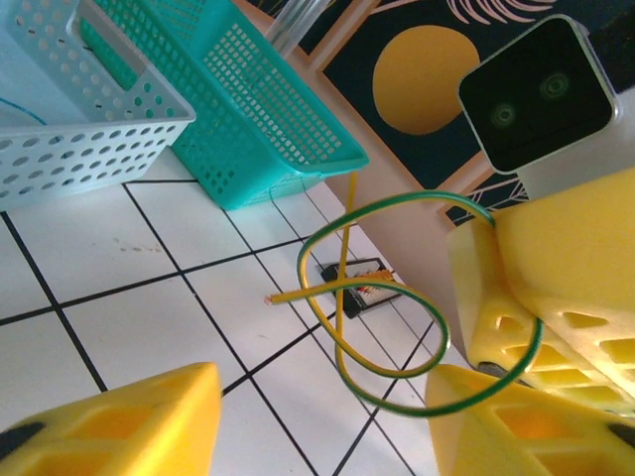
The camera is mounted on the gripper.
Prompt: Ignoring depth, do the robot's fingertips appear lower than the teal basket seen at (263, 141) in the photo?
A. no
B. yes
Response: B

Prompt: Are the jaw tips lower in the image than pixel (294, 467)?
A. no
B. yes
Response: A

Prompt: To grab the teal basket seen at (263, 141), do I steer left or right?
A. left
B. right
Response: A

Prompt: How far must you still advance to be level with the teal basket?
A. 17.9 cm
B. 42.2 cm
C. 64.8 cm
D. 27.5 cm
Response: D

